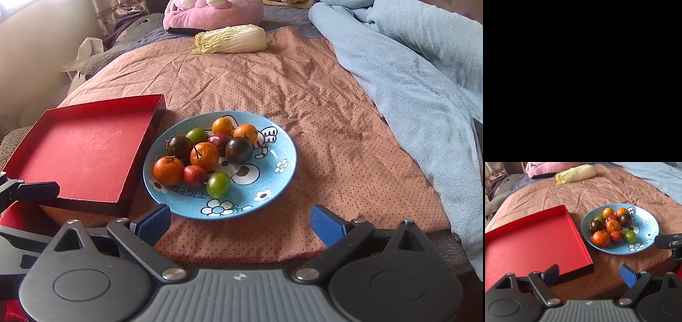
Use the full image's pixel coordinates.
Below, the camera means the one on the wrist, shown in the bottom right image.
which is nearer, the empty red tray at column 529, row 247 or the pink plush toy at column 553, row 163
The empty red tray
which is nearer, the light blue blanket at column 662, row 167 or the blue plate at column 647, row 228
The blue plate
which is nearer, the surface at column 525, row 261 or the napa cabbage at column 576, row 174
The surface at column 525, row 261
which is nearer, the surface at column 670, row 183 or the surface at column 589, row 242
The surface at column 589, row 242
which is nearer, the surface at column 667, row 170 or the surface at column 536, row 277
The surface at column 536, row 277
